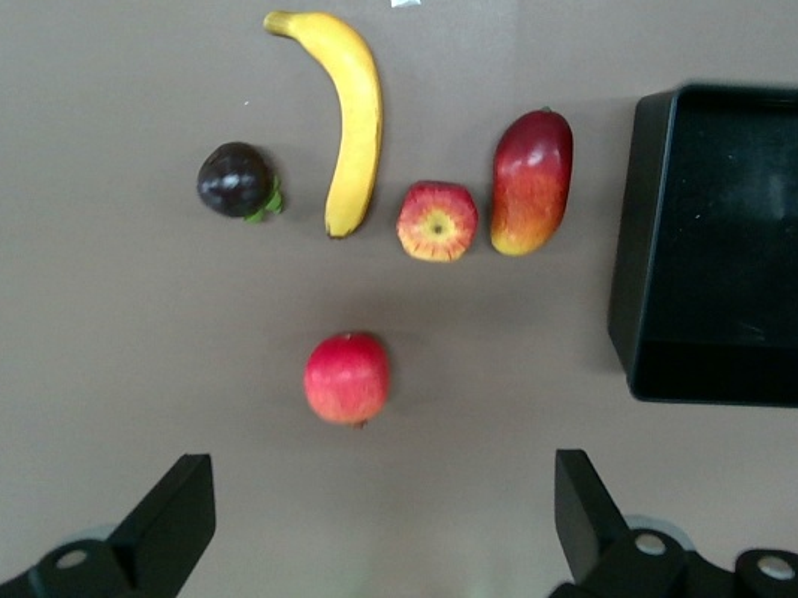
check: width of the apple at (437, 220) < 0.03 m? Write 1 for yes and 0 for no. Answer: 0
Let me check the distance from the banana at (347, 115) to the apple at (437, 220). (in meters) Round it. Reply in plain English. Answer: ~0.11 m
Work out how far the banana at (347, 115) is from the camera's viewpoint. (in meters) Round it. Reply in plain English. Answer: 0.46 m or so.
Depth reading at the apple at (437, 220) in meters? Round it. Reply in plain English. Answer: About 0.46 m.
